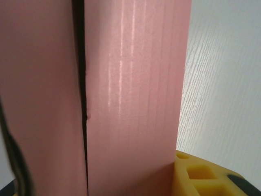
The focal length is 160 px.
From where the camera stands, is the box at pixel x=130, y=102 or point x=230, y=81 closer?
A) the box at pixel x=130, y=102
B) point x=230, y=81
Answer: A)
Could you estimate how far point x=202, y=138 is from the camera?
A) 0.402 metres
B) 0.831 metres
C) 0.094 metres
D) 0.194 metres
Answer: D)
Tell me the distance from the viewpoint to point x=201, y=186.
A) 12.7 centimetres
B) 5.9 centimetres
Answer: B)
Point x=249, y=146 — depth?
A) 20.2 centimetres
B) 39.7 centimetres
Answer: A)
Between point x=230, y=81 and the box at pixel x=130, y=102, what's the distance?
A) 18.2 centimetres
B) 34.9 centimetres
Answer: A)
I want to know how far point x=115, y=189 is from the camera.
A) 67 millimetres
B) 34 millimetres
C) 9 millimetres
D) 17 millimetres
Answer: A)
